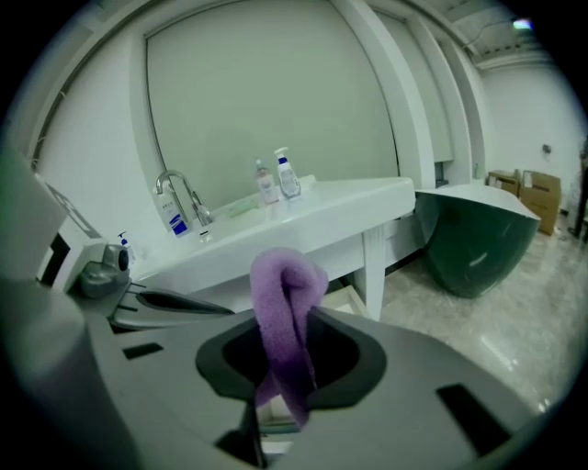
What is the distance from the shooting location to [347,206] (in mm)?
151

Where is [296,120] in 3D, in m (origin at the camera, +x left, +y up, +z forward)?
(0.000, 0.641, 0.638)

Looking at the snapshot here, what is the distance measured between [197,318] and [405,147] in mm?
1276

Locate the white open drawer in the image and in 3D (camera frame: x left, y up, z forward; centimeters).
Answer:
(346, 296), at (-11.8, -14.1, 30.0)

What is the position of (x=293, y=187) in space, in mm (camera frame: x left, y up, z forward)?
(9, 161, 444)

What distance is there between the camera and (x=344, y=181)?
348 millimetres

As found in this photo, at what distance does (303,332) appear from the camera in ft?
0.290

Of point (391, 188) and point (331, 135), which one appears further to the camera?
point (331, 135)

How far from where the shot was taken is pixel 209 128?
564mm

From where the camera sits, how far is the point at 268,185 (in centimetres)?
50.5

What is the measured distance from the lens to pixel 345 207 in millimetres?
151

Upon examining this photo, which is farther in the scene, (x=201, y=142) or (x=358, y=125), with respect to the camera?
(x=358, y=125)

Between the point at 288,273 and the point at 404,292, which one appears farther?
the point at 404,292

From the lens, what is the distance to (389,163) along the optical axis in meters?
0.838

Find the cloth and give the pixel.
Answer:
(288,307)

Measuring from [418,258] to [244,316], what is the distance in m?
1.335

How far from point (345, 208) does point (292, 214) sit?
2.39 inches

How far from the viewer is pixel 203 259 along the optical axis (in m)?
0.142

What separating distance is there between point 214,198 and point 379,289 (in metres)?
0.851
